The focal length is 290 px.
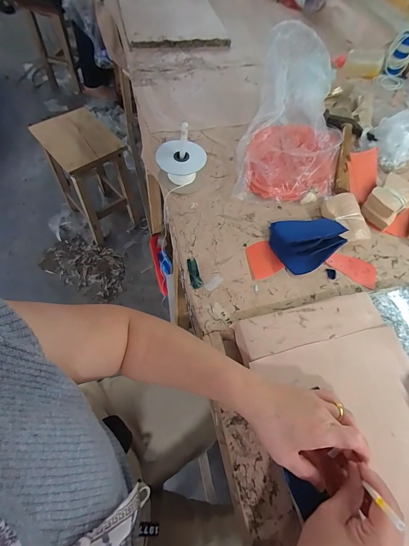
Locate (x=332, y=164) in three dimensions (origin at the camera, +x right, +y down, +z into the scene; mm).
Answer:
(262, -222, 603)

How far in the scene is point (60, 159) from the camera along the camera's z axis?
3.316 ft

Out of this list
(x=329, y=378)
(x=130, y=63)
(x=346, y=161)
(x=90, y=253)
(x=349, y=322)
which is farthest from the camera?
(x=90, y=253)

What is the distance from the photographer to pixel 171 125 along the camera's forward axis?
646mm

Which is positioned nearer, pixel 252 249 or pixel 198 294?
pixel 198 294

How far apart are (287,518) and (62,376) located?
0.960 ft

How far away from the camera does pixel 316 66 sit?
605 millimetres

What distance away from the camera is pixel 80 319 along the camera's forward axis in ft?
1.078

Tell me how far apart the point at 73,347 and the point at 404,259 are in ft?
1.788

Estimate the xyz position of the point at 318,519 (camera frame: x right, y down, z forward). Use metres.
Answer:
(0.107, 0.231, 0.275)

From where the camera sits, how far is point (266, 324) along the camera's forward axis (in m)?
0.420

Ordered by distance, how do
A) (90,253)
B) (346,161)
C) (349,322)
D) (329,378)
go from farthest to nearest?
(90,253) > (346,161) > (349,322) > (329,378)

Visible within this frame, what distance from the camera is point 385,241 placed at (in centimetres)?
54.1

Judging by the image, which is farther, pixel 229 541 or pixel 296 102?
pixel 296 102

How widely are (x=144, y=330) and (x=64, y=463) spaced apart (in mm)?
155

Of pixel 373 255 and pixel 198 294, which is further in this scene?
pixel 373 255

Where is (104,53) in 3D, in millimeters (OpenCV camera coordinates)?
(-483, -1060, 1424)

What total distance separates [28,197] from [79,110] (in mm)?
586

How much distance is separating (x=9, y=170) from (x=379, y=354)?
1845mm

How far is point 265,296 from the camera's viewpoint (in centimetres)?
46.8

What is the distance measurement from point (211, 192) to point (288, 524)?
19.95 inches

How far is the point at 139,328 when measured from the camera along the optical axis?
371 mm

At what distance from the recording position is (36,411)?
0.249 m
